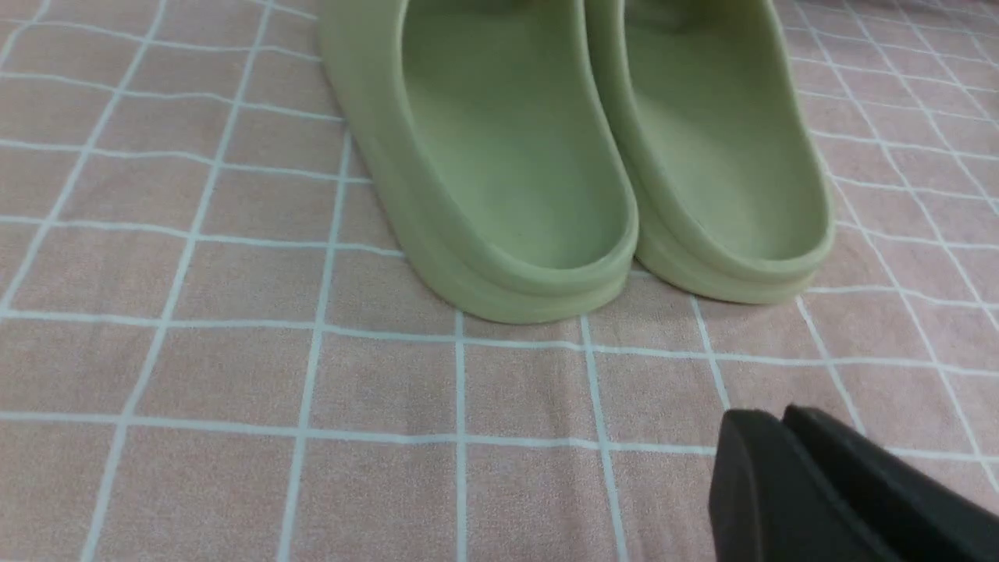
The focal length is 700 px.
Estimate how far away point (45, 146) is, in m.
0.28
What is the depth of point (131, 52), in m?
0.33
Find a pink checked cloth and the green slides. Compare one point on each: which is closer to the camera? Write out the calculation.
Pink checked cloth: pixel (235, 375), depth ≈ 22.8 cm
Green slides: pixel (546, 194), depth ≈ 28.7 cm
Comparison: 22.8 < 28.7
Closer: pink checked cloth
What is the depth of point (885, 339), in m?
0.29
